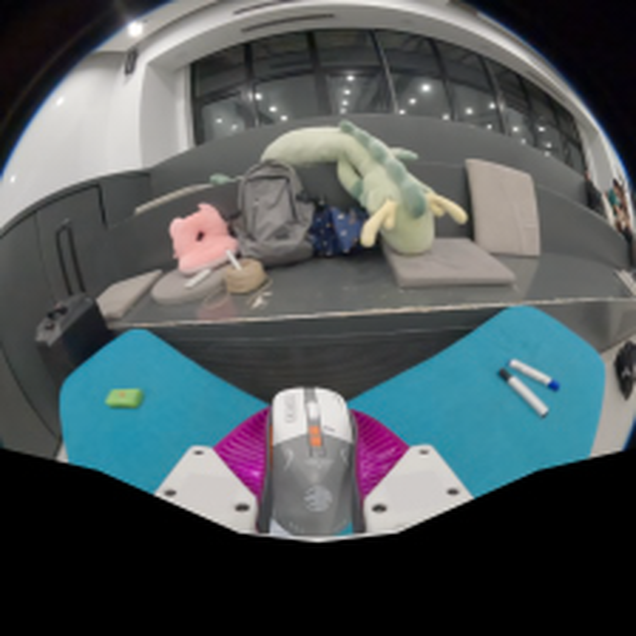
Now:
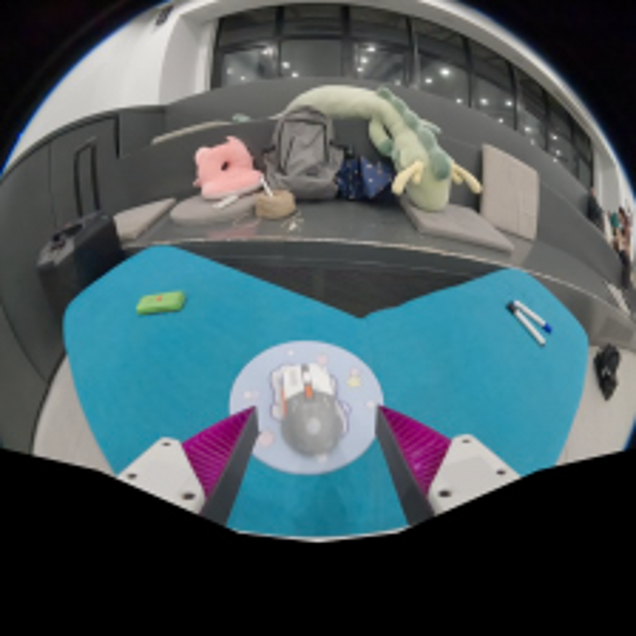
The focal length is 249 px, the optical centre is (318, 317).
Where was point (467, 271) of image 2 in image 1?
[459, 323]
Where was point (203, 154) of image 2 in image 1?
[176, 226]
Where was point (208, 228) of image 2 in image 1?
[181, 309]
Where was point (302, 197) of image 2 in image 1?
[274, 263]
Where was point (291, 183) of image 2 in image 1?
[260, 249]
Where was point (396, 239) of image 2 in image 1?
[368, 303]
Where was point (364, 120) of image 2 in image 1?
[331, 163]
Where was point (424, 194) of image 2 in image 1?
[402, 237]
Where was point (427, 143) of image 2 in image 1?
[397, 177]
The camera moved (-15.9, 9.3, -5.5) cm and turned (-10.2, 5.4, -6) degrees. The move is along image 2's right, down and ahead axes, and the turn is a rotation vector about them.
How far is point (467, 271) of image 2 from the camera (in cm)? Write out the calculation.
Same point in image 1: (459, 323)
Lens distortion: too large to triangulate
Depth ≈ 70.4 cm
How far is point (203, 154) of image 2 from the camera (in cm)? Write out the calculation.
Same point in image 1: (176, 226)
Lens distortion: too large to triangulate
Depth ≈ 85.1 cm
